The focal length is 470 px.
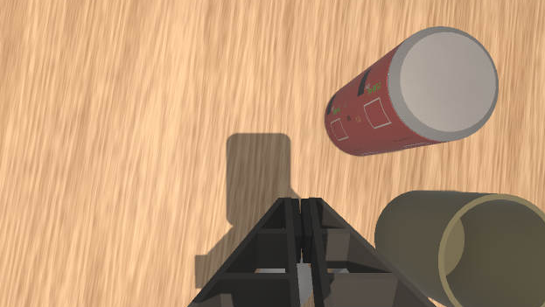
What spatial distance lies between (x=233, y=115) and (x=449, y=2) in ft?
0.611

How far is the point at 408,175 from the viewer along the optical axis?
1.123 ft

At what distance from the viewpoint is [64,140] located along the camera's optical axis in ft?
1.037

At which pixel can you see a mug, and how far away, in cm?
[478,250], 32.1 cm

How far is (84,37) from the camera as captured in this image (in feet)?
1.055

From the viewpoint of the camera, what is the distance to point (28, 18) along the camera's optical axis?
0.318 meters

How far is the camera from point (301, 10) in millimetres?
340

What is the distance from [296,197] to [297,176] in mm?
15

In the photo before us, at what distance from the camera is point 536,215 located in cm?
24.9

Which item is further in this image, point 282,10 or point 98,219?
point 282,10

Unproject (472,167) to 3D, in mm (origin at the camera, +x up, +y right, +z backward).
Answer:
(-10, 150, -349)

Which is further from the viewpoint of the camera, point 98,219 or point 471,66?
point 98,219

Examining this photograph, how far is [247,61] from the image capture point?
33.4cm

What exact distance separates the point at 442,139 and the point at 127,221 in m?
0.213

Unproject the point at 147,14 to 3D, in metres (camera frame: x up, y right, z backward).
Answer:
(0.098, -0.088, -0.327)

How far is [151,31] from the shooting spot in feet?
1.073

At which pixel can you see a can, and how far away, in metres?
[415,95], 0.205 metres

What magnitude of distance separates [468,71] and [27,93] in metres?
0.275

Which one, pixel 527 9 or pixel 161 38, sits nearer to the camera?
pixel 161 38
